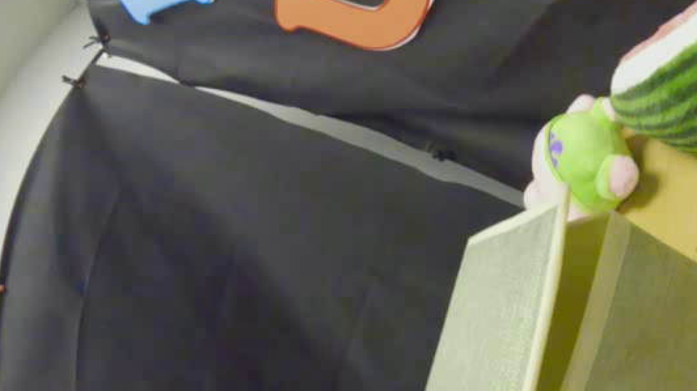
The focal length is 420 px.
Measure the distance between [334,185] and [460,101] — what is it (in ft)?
1.30

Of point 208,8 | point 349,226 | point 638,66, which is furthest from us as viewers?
point 349,226

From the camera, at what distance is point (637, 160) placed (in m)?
0.43

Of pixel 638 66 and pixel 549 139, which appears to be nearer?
pixel 638 66

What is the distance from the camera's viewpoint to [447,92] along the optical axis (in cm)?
78.6

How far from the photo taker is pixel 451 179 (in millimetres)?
1054

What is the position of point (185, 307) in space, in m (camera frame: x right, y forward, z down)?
(-0.440, 0.994, 0.292)

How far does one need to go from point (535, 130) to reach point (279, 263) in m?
0.68

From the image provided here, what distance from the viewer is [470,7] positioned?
0.57 m

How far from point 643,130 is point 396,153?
783 mm

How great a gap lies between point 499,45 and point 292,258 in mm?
709

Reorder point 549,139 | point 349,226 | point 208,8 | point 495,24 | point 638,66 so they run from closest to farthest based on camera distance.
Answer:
point 638,66
point 549,139
point 495,24
point 208,8
point 349,226

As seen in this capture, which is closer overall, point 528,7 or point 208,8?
point 528,7

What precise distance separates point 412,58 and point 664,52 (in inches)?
21.82

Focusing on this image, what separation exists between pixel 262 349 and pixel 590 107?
926mm

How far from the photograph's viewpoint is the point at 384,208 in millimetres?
1033

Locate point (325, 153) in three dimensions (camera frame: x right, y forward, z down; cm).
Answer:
(-6.2, 106.6, -12.1)

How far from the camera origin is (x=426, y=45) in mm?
696

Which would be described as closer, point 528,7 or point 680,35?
point 680,35

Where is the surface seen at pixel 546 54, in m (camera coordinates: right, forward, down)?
(0.284, 0.581, -0.270)

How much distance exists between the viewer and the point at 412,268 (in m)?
1.00

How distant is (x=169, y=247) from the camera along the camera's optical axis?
102.4 cm

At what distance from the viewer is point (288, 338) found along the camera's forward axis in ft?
3.25
